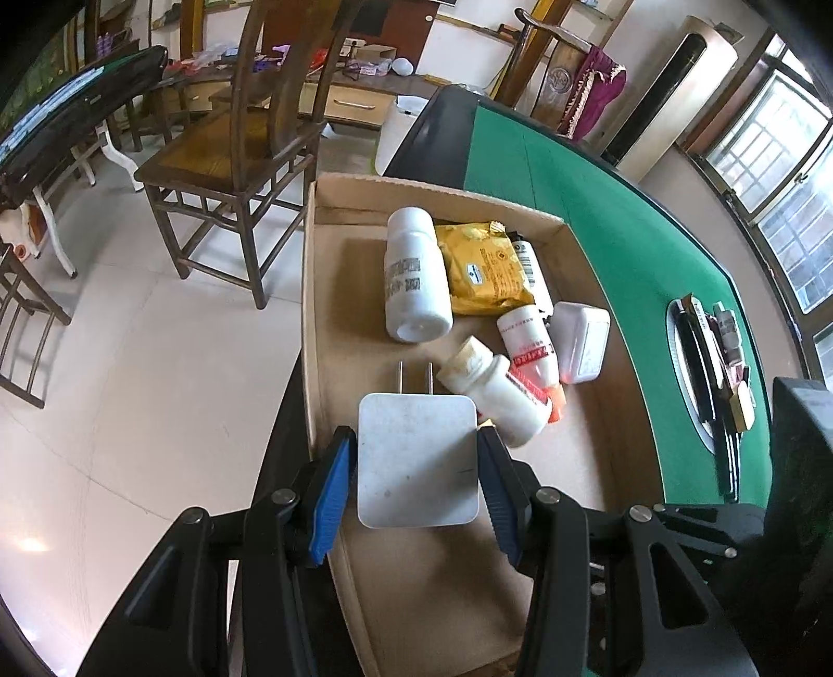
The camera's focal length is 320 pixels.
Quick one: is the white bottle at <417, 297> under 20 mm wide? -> No.
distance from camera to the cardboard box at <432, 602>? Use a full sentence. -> The cardboard box at <432, 602> lies at roughly 121 mm from the camera.
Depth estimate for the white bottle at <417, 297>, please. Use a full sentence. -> Along the camera's viewing axis, the white bottle at <417, 297> is 149 mm out.
